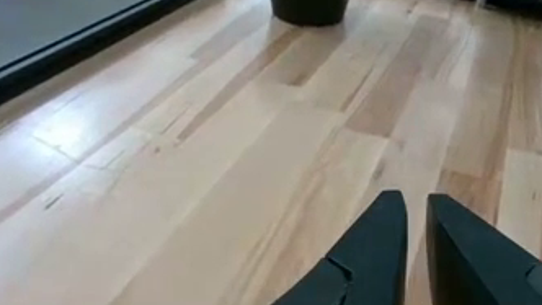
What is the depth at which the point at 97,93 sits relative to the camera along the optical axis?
1.518ft

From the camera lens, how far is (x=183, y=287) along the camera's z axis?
0.294 m

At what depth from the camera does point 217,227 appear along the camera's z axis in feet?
1.085

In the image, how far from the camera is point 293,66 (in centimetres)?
51.3

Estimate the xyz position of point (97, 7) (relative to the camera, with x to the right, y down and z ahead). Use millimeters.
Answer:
(-907, -778, 3002)

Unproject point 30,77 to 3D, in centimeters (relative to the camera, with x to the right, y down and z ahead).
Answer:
(-18.9, -6.1, 46.4)

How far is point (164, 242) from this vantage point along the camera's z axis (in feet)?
1.054

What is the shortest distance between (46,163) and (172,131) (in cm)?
8.5

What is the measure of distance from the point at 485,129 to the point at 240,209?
22.1 centimetres

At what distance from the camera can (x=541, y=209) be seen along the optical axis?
13.29 inches

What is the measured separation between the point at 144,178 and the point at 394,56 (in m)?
0.293

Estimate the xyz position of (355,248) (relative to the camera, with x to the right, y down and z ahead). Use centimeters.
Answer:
(1.3, 1.4, 7.8)

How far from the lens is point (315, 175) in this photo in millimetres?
373

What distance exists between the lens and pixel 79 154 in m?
0.393

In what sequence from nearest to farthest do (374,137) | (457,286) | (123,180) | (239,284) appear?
1. (457,286)
2. (239,284)
3. (123,180)
4. (374,137)

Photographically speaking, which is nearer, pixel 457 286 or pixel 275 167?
pixel 457 286

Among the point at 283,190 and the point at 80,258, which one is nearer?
the point at 80,258

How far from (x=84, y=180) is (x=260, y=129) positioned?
127 mm

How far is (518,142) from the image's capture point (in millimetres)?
407

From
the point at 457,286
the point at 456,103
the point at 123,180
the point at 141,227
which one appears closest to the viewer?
the point at 457,286

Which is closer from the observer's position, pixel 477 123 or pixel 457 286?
pixel 457 286

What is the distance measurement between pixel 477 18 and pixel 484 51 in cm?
10.9

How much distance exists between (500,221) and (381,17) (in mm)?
372
